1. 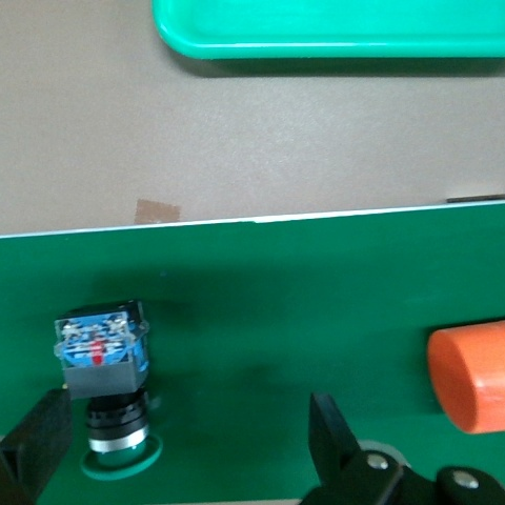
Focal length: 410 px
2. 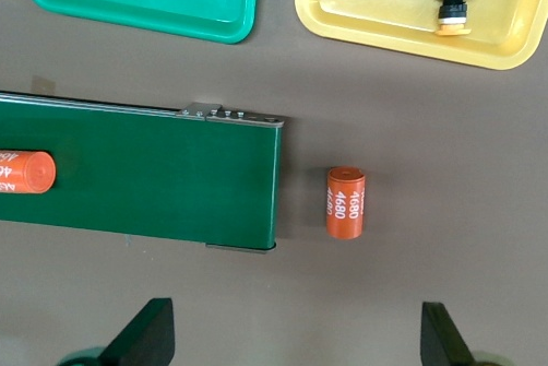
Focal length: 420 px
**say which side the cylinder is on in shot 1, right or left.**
right

